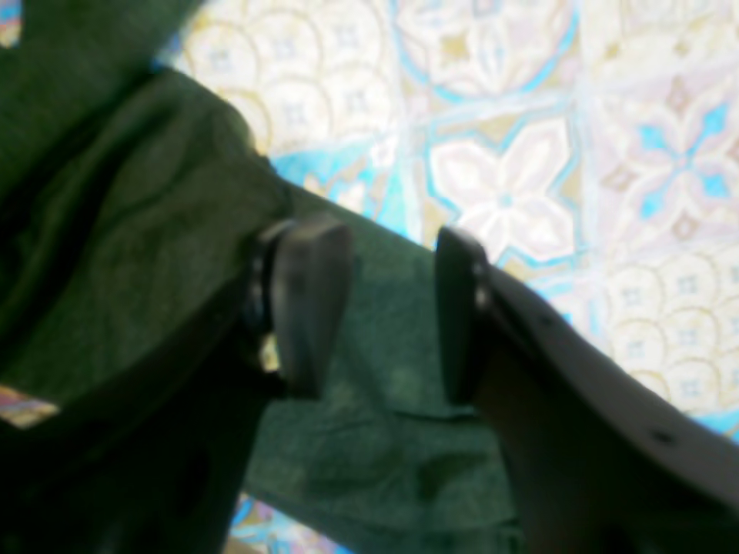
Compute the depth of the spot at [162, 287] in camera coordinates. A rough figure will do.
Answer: 171 millimeters
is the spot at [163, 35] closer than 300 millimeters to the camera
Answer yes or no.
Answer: yes
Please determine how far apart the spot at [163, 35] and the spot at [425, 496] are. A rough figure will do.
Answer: 231 millimeters
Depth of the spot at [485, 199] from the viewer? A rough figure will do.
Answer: 200 millimeters
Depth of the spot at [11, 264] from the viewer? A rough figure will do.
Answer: 186 millimeters
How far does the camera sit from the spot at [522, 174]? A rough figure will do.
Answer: 199 millimeters
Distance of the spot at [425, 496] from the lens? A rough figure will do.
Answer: 187 millimeters
